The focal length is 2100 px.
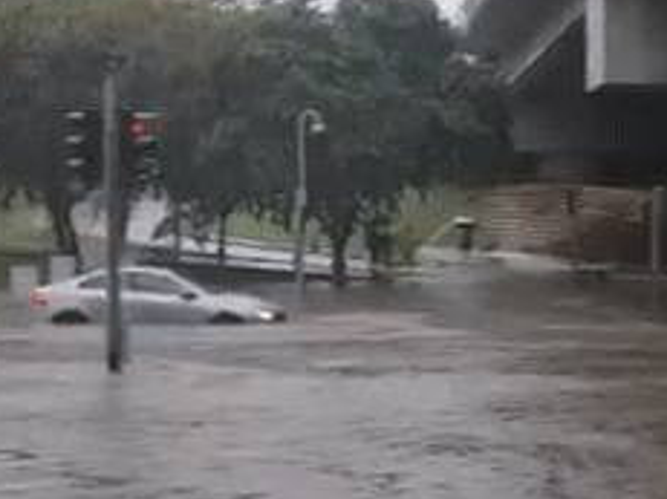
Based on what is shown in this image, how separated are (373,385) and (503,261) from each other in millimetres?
52990

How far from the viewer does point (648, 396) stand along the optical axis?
2373 cm

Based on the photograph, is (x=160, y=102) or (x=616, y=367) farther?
(x=160, y=102)

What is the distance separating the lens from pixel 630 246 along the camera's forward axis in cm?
7433

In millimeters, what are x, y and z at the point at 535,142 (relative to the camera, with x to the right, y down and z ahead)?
(7363, -3900, 76484)

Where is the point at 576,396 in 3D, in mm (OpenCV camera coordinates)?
(2774, 1686, 23954)

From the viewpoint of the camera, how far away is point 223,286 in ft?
200

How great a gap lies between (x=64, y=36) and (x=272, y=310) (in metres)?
21.0

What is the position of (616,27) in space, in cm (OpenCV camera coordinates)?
(544, -429, 4031)

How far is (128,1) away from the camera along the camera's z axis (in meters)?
65.5

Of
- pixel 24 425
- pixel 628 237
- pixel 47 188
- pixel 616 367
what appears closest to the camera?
pixel 24 425

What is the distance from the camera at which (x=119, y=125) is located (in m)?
29.3

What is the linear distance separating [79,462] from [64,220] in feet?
146

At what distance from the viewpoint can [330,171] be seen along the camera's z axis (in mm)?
62882

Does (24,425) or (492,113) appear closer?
(24,425)

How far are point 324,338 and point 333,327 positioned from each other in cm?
385

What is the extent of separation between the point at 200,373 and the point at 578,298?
82.1ft

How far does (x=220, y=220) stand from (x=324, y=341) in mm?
31524

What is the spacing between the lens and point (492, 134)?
69487 millimetres

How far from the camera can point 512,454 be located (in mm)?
18319

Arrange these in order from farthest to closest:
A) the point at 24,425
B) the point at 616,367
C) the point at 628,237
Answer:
the point at 628,237 > the point at 616,367 > the point at 24,425

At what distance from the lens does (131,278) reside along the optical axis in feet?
139

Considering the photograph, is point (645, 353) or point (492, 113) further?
point (492, 113)
